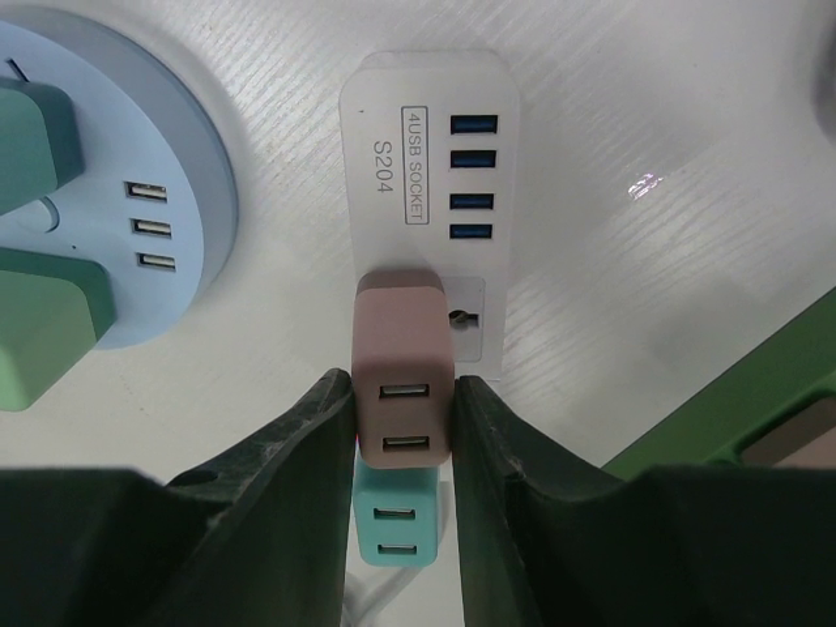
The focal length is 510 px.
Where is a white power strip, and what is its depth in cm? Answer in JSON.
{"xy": [431, 118], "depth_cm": 13.5}
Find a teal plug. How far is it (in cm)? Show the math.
Location: (42, 160)
Opposite edges: (41, 85), (41, 197)
Apparent span = 197 − 85 = 112 px
Physical span ≈ 2.9 cm
Depth = focal length × physical span ÷ apparent span = 510 × 2.9 ÷ 112 = 13.2 cm
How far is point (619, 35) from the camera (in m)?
0.148
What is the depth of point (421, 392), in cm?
13.0
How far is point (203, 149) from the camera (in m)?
0.159
